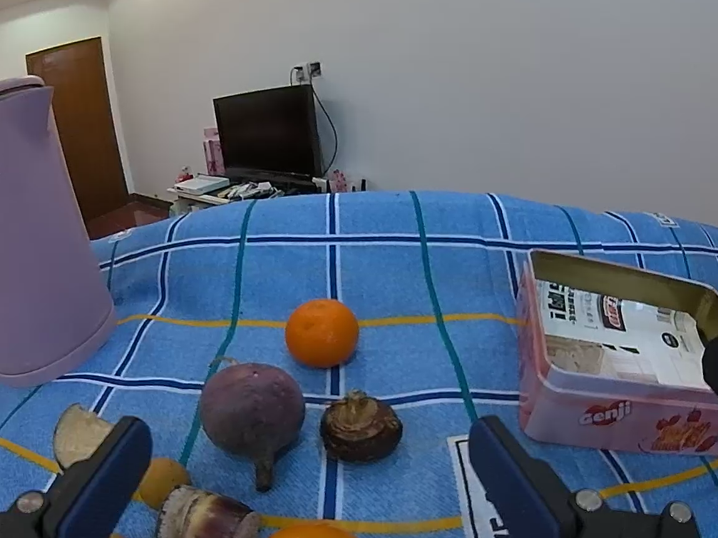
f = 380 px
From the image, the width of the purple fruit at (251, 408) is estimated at 48 millimeters.
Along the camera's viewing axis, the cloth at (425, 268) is 305 millimeters out.
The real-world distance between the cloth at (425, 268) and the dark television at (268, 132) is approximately 1711 millimeters.
